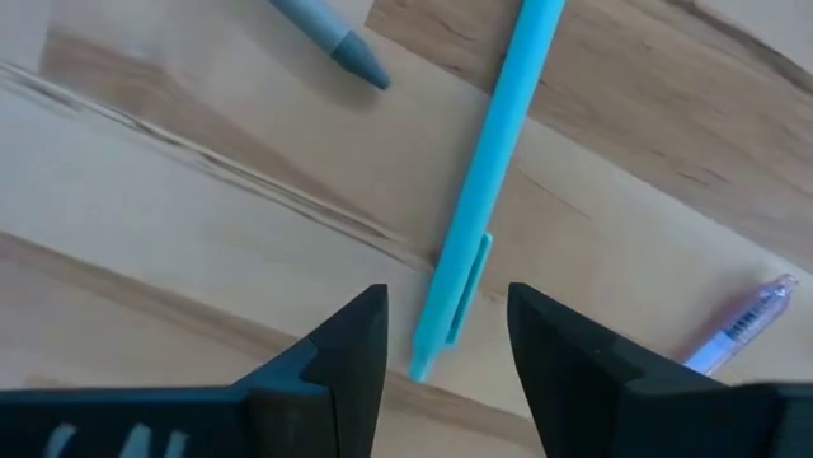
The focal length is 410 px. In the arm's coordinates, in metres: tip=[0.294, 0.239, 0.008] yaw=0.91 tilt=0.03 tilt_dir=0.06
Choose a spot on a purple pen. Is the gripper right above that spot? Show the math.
Purple pen: at (764, 307)
Going straight down, the gripper lands at: (450, 280)
Offset right in the image ≈ 0.107 m
Offset up in the image ≈ -0.017 m
Image right, in the arm's axes = (cos(yaw), sin(yaw)) = (cos(0.91), sin(0.91)) = (0.614, 0.790)
Image up, in the arm's axes = (-sin(yaw), cos(yaw)) = (-0.790, 0.614)
Move = offset right × image right + offset up × image up = 0.107 × (0.614, 0.790) + (-0.017) × (-0.790, 0.614) = (0.079, 0.074) m
Goal = tip + move = (0.294, 0.239) + (0.079, 0.074) = (0.373, 0.313) m
Distance to move = √(0.079² + 0.074²) = 0.108 m
Lined up (within 0.02 m)? 0.108 ≥ 0.02, so no
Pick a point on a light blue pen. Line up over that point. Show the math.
Light blue pen: at (459, 272)
Going straight down, the gripper lands at: (450, 280)
Offset right in the image ≈ 0.003 m
Offset up in the image ≈ 0.002 m
Image right, in the arm's axes = (cos(yaw), sin(yaw)) = (cos(0.91), sin(0.91)) = (0.614, 0.790)
Image up, in the arm's axes = (-sin(yaw), cos(yaw)) = (-0.790, 0.614)
Move = offset right × image right + offset up × image up = 0.003 × (0.614, 0.790) + 0.002 × (-0.790, 0.614) = (0.000, 0.004) m
Goal = tip + move = (0.294, 0.239) + (0.000, 0.004) = (0.294, 0.243) m
Distance to move = √(0.000² + 0.004²) = 0.004 m
Already lined up (within 0.02 m)? 0.004 < 0.02, so yes
